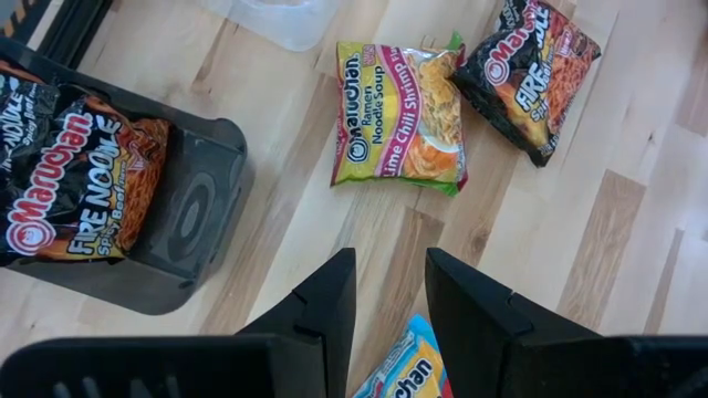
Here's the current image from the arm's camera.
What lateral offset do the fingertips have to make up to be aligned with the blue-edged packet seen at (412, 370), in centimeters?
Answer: right 3.4 cm
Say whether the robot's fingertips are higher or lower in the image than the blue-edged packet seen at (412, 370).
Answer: higher
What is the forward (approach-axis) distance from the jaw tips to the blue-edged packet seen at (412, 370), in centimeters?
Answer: roughly 12.7 cm
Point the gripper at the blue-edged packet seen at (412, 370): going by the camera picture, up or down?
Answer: down
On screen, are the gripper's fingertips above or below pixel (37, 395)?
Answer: above
